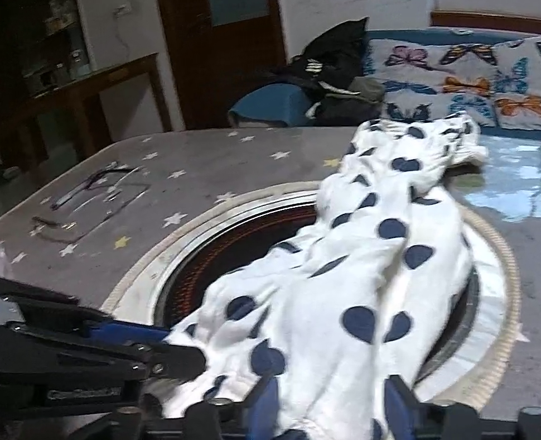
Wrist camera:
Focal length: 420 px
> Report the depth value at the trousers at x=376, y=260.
About 0.22 m
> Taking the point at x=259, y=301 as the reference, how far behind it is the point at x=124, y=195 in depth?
About 0.29 m
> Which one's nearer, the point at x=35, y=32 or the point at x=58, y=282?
The point at x=58, y=282
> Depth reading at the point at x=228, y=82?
About 2.65 m
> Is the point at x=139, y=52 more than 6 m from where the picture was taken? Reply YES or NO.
NO
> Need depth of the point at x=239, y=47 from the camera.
About 2.50 m
